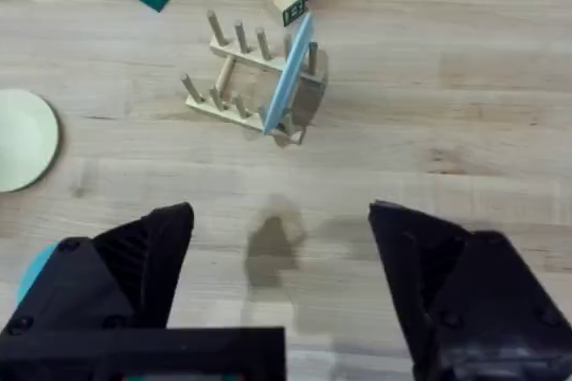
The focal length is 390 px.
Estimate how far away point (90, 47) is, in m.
0.440
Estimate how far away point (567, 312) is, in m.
0.363
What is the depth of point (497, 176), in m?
0.388
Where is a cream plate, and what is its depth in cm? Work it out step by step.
Location: (12, 120)
Endpoints: (2, 190), (16, 89)
Size in pixels = √((16 - 2)² + (190 - 89)²) = 102 px
True size ≈ 11.6 cm
Distance = focal length · true size / size in pixels = 390 · 11.6 / 102 = 44.4 cm
